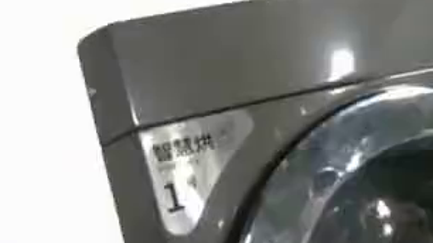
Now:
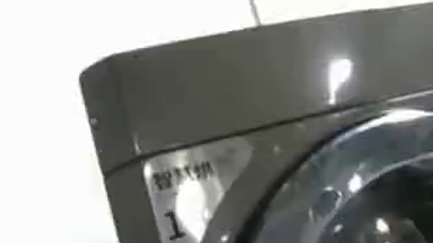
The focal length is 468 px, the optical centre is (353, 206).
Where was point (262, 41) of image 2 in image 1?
[264, 14]
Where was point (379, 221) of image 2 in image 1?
[380, 201]
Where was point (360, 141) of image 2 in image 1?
[361, 118]
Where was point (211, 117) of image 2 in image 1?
[211, 90]
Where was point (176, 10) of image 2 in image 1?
out of view
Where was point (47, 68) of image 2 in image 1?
[45, 48]
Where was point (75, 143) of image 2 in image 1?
[73, 124]
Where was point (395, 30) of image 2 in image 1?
[399, 6]
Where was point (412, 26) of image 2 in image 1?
[416, 2]
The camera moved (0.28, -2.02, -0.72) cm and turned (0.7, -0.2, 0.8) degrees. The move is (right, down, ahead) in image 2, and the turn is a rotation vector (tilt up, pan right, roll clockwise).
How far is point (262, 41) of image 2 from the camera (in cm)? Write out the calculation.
Same point in image 1: (264, 14)
Lens distortion: small
Corrected for the turn = (264, 14) rotated by (-0.7, 0.2, -0.8) degrees = (264, 22)
Parallax in y = 22 - 41 = -19 px
Pixels from centre = 22 - 206 = -184 px
Depth = (focal length * move down - pixels from centre * move ahead) / parallax = (468 * (-2.02) - (-184) * (-0.72)) / (-19) = (-945.36 - 132.48) / (-19) = -1077.84 / (-19) = 56.7 cm
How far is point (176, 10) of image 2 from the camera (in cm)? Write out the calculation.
Same point in image 1: out of view, so can't triangulate
Depth ≈ 131.2 cm
